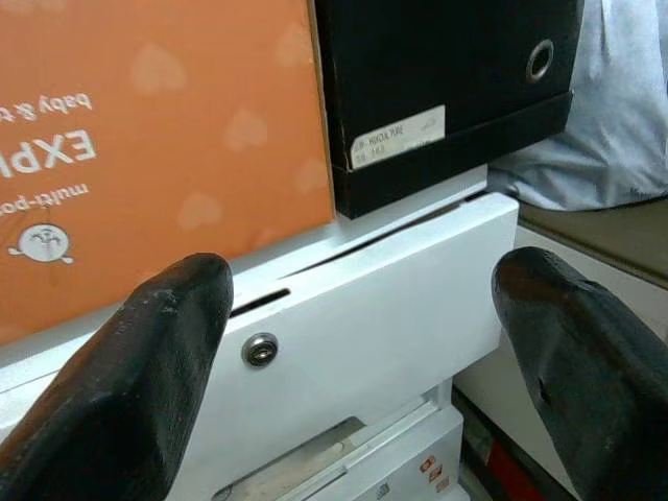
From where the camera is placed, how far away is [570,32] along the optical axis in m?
0.28

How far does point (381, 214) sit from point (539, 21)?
15.4 cm

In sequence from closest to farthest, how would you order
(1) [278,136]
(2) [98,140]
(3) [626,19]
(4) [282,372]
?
(2) [98,140] → (1) [278,136] → (4) [282,372] → (3) [626,19]

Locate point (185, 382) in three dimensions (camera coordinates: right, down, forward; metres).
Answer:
(-0.026, 0.023, 0.074)

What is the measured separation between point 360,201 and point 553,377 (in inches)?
7.23

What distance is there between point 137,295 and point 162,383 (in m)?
0.02

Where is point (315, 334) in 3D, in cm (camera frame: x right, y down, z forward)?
(-1.2, 5.1, 26.5)

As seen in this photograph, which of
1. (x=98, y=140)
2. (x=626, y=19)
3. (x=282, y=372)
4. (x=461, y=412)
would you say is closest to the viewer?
(x=98, y=140)

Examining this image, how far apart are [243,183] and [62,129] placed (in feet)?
0.26

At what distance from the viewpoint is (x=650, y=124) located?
0.32 m

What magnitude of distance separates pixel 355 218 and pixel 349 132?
53 mm

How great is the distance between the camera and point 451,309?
327 millimetres

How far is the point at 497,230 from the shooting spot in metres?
0.31

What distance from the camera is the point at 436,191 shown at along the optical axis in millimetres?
302

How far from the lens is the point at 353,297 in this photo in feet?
0.87

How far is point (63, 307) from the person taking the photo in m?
0.20

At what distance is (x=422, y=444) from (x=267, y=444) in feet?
0.81

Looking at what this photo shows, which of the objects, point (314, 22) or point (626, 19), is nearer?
point (314, 22)

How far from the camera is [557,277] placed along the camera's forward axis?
0.08 meters

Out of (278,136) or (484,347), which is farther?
(484,347)

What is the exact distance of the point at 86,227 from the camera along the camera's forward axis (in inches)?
7.34

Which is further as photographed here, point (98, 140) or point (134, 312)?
point (98, 140)

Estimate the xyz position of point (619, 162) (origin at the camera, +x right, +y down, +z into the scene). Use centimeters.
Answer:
(22.2, -7.1, 32.8)
